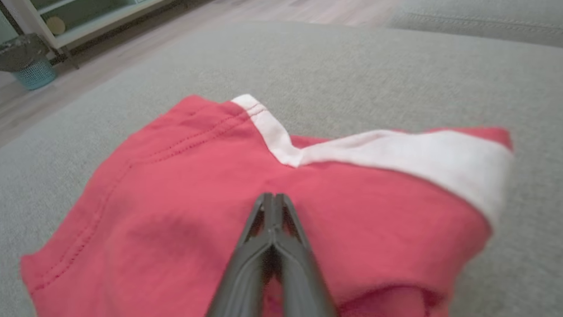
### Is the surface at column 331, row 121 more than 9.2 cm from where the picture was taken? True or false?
True

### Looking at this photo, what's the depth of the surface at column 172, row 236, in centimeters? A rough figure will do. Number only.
11

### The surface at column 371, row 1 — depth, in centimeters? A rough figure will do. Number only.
154

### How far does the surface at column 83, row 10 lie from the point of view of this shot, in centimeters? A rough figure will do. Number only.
166

